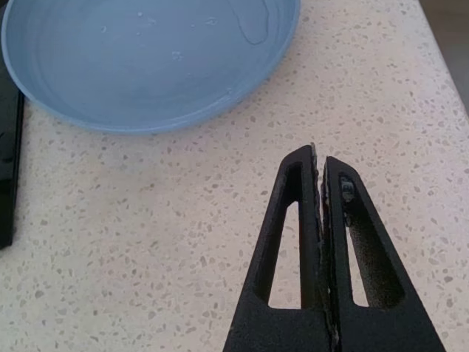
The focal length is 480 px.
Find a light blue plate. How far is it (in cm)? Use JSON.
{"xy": [153, 14], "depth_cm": 36.2}
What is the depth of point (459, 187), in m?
0.285
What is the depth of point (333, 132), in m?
0.306
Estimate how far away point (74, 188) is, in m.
0.301
